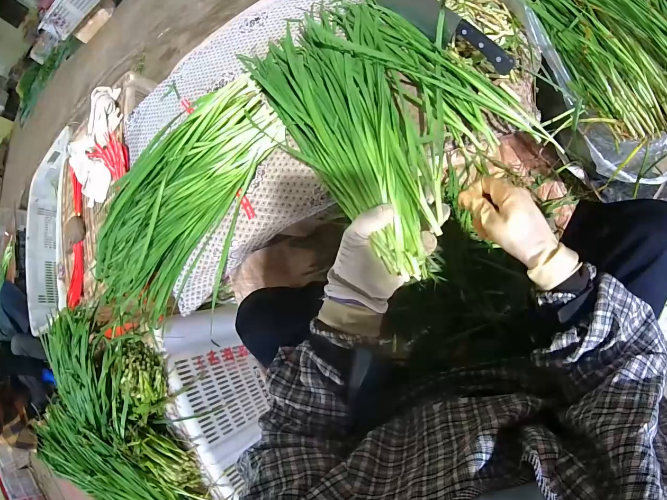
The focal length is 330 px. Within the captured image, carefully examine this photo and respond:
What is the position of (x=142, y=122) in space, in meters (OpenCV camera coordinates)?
(-0.429, -0.268, 0.584)

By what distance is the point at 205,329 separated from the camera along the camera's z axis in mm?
647

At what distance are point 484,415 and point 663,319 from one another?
31.10 inches

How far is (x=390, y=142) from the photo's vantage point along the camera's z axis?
1.181ft

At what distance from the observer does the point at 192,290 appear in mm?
521

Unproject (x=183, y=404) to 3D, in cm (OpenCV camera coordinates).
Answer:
(-29.4, 28.4, 51.7)

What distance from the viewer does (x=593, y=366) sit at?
8.81 inches

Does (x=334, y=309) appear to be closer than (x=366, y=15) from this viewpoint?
Yes

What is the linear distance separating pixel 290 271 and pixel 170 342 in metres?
0.375

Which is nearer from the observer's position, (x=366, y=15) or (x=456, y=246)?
(x=366, y=15)

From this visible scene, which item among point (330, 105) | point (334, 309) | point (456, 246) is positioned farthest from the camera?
point (456, 246)

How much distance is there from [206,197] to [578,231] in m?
0.582

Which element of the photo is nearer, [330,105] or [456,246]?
[330,105]

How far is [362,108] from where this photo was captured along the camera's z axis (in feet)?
1.254

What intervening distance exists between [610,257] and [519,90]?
262 millimetres

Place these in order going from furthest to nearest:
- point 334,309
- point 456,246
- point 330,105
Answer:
point 456,246 > point 330,105 > point 334,309

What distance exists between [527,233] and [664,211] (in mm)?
205

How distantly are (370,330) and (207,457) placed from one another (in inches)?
17.41

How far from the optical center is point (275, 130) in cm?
43.2

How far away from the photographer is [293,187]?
44.2cm

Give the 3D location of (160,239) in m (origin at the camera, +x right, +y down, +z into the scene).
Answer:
(-0.282, -0.016, 0.473)

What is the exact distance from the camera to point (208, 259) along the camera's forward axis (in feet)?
1.575

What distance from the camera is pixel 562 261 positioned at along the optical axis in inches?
10.52
